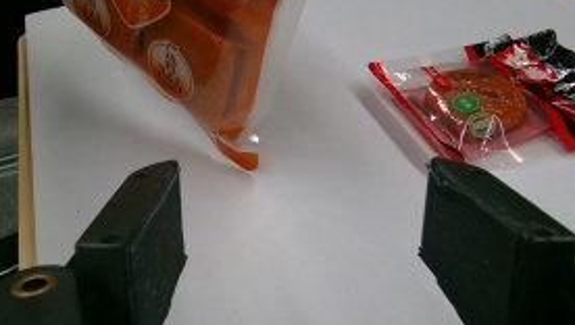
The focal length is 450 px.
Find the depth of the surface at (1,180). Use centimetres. Around 120.0 centimetres
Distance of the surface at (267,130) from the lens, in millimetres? Around 314 millimetres
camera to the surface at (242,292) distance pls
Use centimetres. Around 22.5 centimetres
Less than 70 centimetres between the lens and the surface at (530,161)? Yep
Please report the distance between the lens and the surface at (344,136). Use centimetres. Around 30.8 centimetres
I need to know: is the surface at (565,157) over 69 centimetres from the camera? Nope
